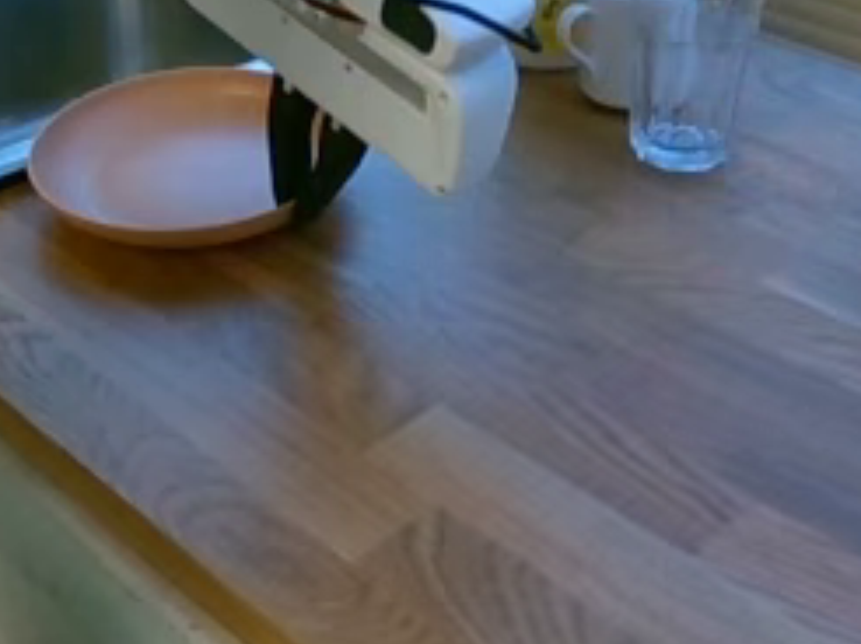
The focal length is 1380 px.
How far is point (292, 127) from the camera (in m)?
0.729
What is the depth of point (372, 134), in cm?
67.9
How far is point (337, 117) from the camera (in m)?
0.702
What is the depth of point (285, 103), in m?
0.724
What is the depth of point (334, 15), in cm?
64.6
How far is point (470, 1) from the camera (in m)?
0.615
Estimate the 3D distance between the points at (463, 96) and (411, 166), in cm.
6.2
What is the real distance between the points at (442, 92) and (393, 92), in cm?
4.0
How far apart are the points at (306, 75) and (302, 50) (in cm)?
1.3
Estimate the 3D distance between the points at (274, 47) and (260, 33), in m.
0.011
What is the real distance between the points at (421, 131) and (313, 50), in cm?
7.3
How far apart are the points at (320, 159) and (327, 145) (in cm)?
1.2
